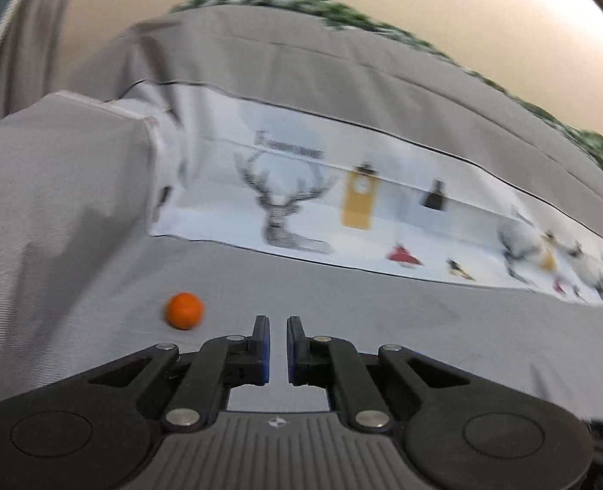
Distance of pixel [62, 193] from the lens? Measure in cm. 18.7 cm
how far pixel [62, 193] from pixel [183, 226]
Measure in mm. 303 mm
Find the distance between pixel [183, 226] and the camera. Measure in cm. 48.9 cm
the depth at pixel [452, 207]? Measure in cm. 65.1 cm
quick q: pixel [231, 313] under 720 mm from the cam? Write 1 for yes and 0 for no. 1
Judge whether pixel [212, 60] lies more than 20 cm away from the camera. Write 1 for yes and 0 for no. 1
